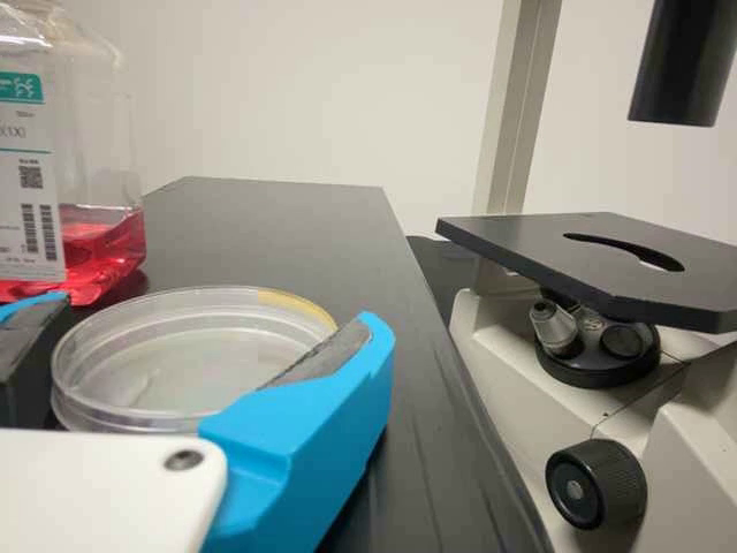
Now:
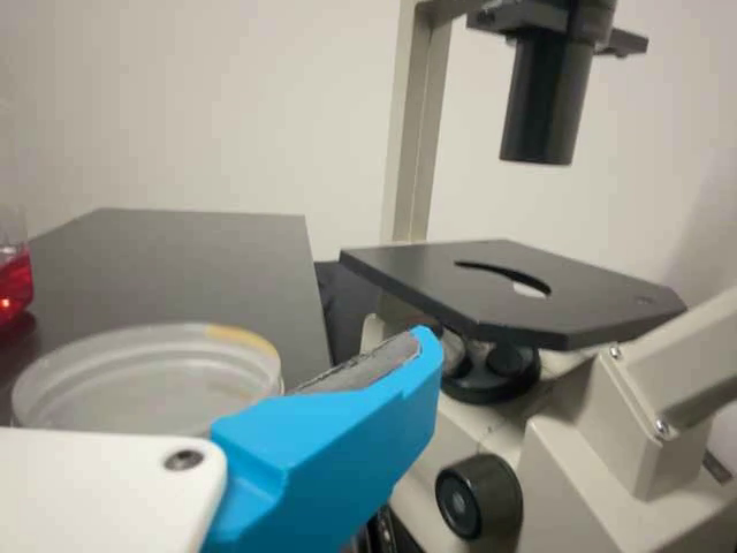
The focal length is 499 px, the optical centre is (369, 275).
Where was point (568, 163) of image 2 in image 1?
[710, 124]
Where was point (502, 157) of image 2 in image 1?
[631, 117]
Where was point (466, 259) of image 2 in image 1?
[578, 233]
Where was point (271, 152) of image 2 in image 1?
[341, 125]
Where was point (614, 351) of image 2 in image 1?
out of view
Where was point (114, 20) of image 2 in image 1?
out of view
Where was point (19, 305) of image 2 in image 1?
[133, 264]
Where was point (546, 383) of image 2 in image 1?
[668, 368]
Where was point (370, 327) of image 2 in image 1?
[463, 301]
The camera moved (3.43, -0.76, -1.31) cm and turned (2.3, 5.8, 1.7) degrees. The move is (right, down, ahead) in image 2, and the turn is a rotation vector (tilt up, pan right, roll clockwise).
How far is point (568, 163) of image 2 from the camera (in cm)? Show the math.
Same point in image 1: (710, 124)
Lens distortion: small
With the camera's turn undone = (710, 124) rotated by (-2.3, -5.8, -1.7) degrees = (633, 145)
Disparity in x = 633 - 568 = 65 px
Pixels from centre = 633 - 369 = 264 px
Depth = (focal length * move right - pixels from centre * move ahead) / disparity = (499 * 3.43 - 264 * (-1.31)) / 65 = (1711.57 - (-345.84)) / 65 = 2057.41 / 65 = 31.7 cm
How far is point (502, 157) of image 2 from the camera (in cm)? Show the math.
Same point in image 1: (631, 117)
Lens distortion: small
With the camera's turn undone = (631, 117) rotated by (-2.3, -5.8, -1.7) degrees = (563, 139)
Disparity in x = 563 - 502 = 61 px
Pixels from centre = 563 - 369 = 194 px
Depth = (focal length * move right - pixels from centre * move ahead) / disparity = (499 * 3.43 - 194 * (-1.31)) / 61 = (1711.57 - (-254.14)) / 61 = 1965.71 / 61 = 32.2 cm
